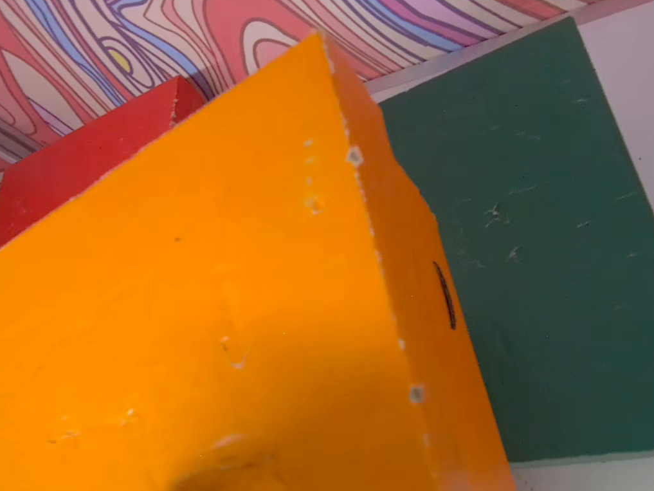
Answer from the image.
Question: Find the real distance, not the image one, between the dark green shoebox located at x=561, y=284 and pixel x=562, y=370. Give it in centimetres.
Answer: 4.5 centimetres

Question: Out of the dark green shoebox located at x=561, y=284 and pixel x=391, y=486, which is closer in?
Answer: pixel x=391, y=486

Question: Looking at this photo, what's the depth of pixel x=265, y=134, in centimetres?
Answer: 10.3 centimetres

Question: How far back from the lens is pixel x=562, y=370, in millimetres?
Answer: 221 millimetres

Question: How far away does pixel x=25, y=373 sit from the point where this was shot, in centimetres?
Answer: 12.6 centimetres

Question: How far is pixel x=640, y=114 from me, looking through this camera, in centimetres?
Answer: 38.0 centimetres

